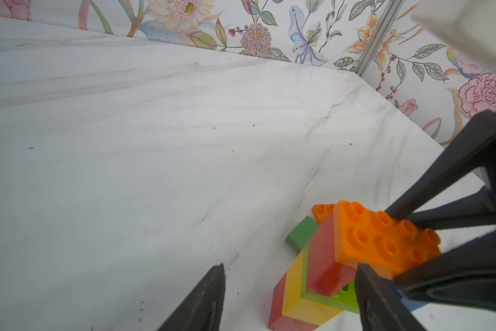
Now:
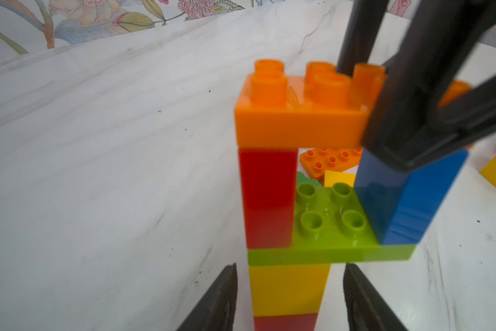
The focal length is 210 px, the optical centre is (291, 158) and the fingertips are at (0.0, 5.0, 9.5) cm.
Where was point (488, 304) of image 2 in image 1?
out of view
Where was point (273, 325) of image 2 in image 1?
[288, 322]
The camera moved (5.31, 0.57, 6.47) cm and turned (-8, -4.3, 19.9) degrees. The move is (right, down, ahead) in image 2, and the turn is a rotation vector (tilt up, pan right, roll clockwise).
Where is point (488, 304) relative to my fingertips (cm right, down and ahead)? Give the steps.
Match in image 1: out of view, so can't triangulate
Estimated depth: about 14.5 cm
Right of the camera: about 13.6 cm
Down from the camera: about 9.5 cm
Offset = (right, down, depth) - fingertips = (13.6, 9.5, 14.5) - (0.0, 5.0, 9.5) = (13.6, 4.5, 5.0) cm
Would closing now pinch that exact spot? no
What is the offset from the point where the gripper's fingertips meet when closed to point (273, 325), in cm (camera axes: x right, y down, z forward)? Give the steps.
Match in image 1: (288, 322)
Lens distortion: small
Without the rotation = (288, 322) rotated by (8, 4.3, -19.9) degrees = (350, 271)
Shift in x = 350 - 273 = 77 px
Pixels from centre = 350 - 291 = 59 px
Depth = (focal length * move right - pixels from centre * move ahead) / shift = (210 * 5.31 - 59 * 6.47) / 77 = (1115.1 - 381.73) / 77 = 733.37 / 77 = 9.5 cm
Right of the camera: about -0.9 cm
Down from the camera: about 7.1 cm
Offset = (right, down, depth) - fingertips = (-0.9, 7.1, 9.5) - (0.0, 5.0, 9.5) = (-0.9, 2.1, 0.0) cm
Would closing now pinch that exact spot? no
